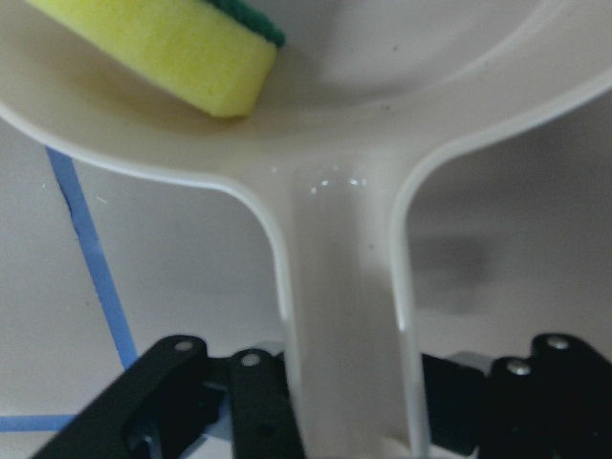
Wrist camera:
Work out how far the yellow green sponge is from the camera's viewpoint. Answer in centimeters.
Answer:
14 centimetres.
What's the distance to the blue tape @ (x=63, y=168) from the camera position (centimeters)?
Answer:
That's 18 centimetres.
